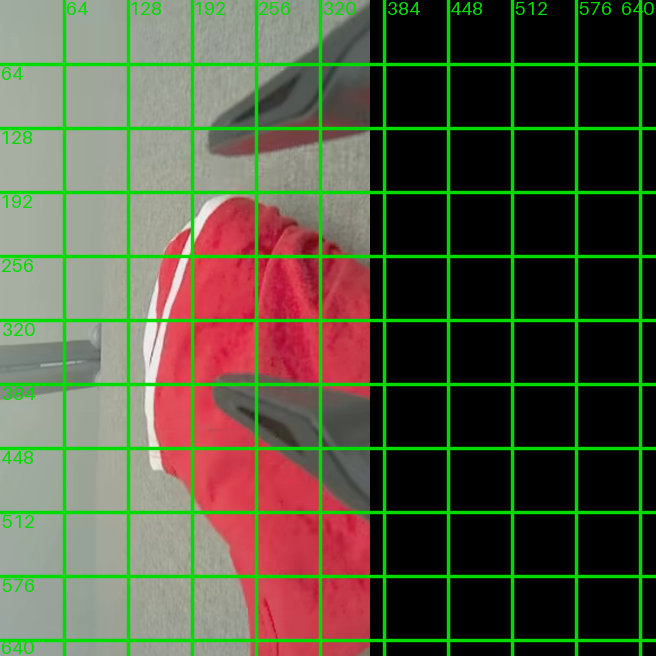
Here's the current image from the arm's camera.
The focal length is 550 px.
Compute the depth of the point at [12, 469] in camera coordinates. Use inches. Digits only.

31.0

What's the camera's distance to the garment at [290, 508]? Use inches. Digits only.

9.0

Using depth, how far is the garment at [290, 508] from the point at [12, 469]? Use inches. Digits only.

25.2

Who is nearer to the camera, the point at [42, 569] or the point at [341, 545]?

point at [341, 545]

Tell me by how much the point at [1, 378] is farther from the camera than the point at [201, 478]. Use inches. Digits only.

20.0

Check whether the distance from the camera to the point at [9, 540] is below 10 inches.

no

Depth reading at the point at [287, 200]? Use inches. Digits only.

10.6

